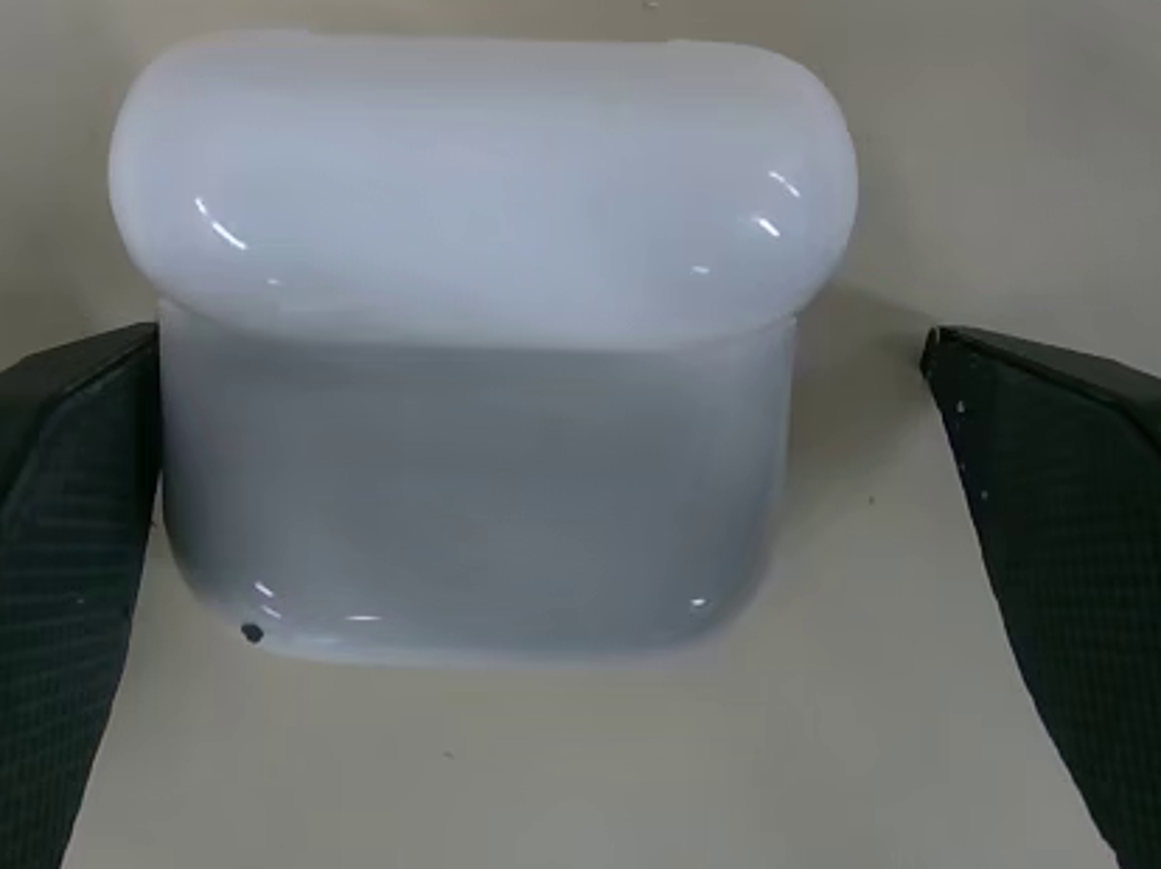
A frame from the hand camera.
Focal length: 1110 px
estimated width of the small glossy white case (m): 0.046
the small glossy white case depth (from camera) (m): 0.079
